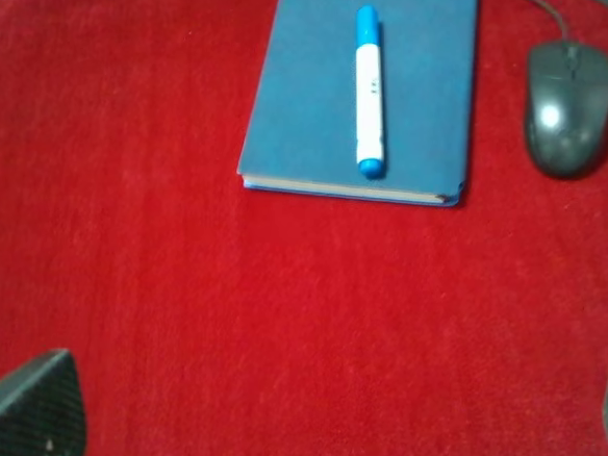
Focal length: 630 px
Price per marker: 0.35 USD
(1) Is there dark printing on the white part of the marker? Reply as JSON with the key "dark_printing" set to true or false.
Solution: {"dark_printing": true}
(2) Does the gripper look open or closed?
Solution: Open
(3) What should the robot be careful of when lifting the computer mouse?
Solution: Avoid pulling or snagging its cable
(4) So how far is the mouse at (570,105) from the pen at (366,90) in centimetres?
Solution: 13.5 cm
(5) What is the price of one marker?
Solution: 0.35 USD
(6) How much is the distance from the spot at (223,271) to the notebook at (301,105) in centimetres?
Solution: 13.4 cm
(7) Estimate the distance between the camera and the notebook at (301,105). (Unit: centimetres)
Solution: 46.2 cm
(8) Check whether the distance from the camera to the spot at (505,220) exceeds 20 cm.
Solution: Yes
